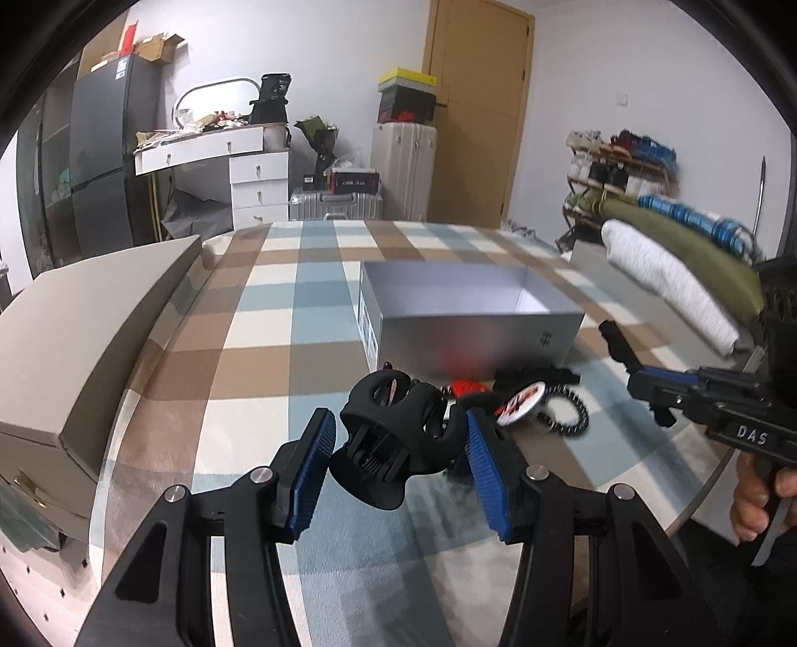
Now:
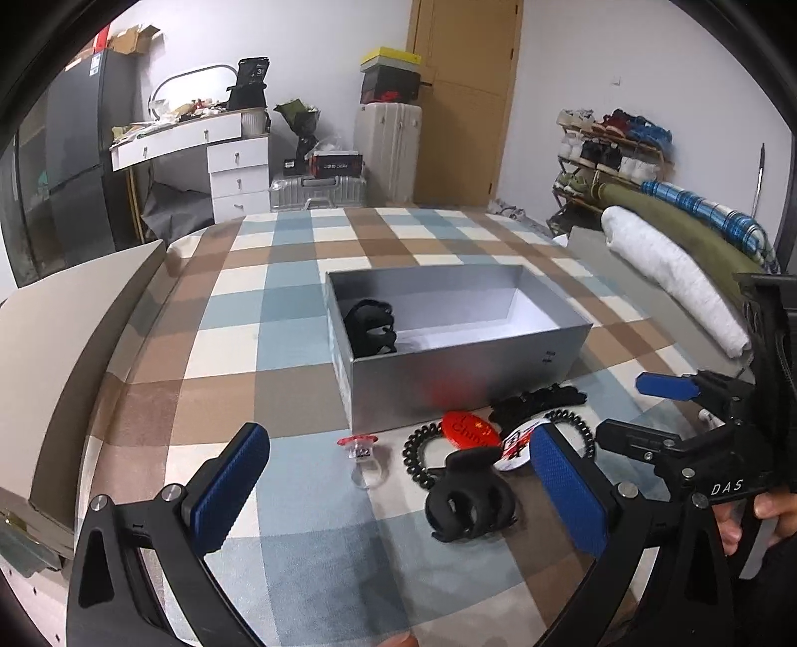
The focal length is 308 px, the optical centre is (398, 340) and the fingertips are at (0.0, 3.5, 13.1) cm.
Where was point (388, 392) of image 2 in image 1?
[409, 354]
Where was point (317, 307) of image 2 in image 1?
[344, 299]
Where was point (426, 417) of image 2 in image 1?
[440, 380]
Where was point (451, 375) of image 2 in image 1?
[463, 347]
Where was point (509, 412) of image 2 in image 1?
[510, 383]
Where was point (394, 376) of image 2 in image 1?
[416, 340]
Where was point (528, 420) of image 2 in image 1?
[527, 387]
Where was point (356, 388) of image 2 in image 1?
[382, 345]
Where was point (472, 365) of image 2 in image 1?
[481, 340]
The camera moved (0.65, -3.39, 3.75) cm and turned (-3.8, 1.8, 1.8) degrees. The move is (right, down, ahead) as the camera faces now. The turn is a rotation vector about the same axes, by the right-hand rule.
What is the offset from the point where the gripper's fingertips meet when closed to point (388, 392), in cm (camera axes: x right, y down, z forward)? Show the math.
In image 1: (409, 354)
Lens distortion: small
Corrected for the turn = (409, 354) rotated by (3.8, -1.8, -1.8) degrees = (399, 333)
Disparity in y = 333 - 392 = -59 px
Pixels from centre = 333 - 340 = -7 px
Depth = (focal length · move down - pixels from centre · move ahead) / disparity = (308 · (-3.39) - (-7) · 3.75) / (-59) = (-1044.12 - (-26.25)) / (-59) = -1017.87 / (-59) = 17.3 cm
Right of the camera = (x - centre x) · depth / focal length = (388 - 398) · 17.3 / 308 = -0.6 cm
Down from the camera = (y - centre y) · depth / focal length = (392 - 340) · 17.3 / 308 = 2.9 cm
Offset = (right, down, depth) - fingertips = (-0.6, 2.9, 17.3) - (0.0, 3.5, 13.1) = (-0.6, -0.6, 4.2) cm
Would closing now pinch that exact spot? no
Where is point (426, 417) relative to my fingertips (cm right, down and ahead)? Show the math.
In image 1: (440, 380)
Lens distortion: small
Corrected for the turn = (440, 380) rotated by (3.8, -1.8, -1.8) degrees = (431, 358)
Disparity in y = 358 - 417 = -59 px
Pixels from centre = 358 - 340 = 18 px
Depth = (focal length · move down - pixels from centre · move ahead) / disparity = (308 · (-3.39) - 18 · 3.75) / (-59) = (-1044.12 - 67.5) / (-59) = -1111.62 / (-59) = 18.8 cm
Right of the camera = (x - centre x) · depth / focal length = (426 - 398) · 18.8 / 308 = 1.7 cm
Down from the camera = (y - centre y) · depth / focal length = (417 - 340) · 18.8 / 308 = 4.7 cm
Offset = (right, down, depth) - fingertips = (1.7, 4.7, 18.8) - (0.0, 3.5, 13.1) = (1.7, 1.2, 5.7) cm
Would closing now pinch that exact spot? no
